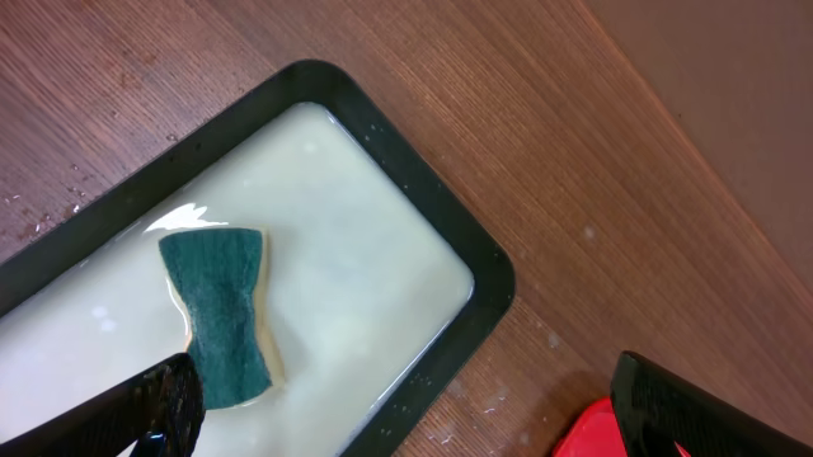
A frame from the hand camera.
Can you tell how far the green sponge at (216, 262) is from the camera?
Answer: Approx. 0.203 m
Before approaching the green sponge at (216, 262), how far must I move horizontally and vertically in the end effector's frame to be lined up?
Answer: Left: 0.094 m and down: 0.031 m
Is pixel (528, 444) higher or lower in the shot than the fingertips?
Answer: Lower
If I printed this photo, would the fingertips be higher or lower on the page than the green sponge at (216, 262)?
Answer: Lower
